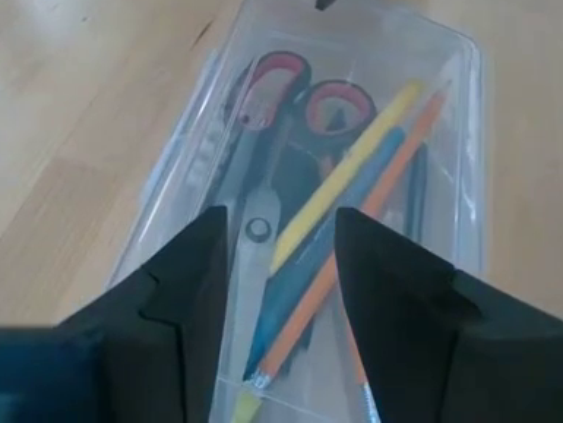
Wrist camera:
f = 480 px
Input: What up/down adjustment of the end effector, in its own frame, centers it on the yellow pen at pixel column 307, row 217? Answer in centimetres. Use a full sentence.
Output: In the gripper's own frame, the vertical correction needed to align with the yellow pen at pixel column 307, row 217 is 5 centimetres down.
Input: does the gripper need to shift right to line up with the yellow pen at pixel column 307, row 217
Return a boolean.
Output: true
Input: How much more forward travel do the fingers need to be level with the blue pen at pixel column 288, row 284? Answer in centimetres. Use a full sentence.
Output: In the pointing direction, the distance still to close between the jaws and the blue pen at pixel column 288, row 284 is 9 centimetres.
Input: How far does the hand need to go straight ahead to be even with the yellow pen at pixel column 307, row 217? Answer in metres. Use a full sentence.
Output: Depth-wise, along the approach, the yellow pen at pixel column 307, row 217 lies in front of the fingers by 0.11 metres.
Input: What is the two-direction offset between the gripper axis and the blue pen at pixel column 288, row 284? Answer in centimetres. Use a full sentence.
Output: The alignment correction needed for the blue pen at pixel column 288, row 284 in the gripper frame is 1 centimetre right and 7 centimetres down.
